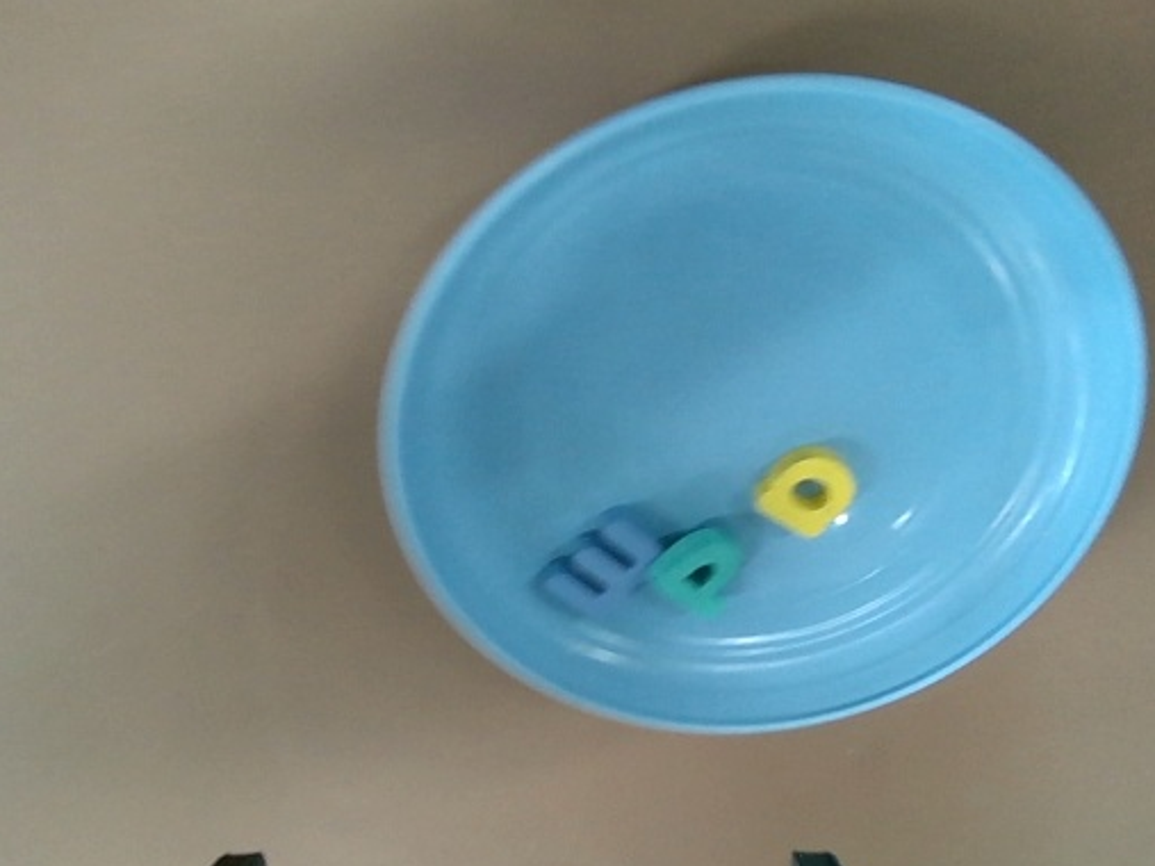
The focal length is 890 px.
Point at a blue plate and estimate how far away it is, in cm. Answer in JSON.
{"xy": [992, 233], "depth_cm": 21.1}
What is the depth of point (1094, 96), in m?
0.204
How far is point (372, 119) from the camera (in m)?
0.210
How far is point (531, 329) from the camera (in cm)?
23.1
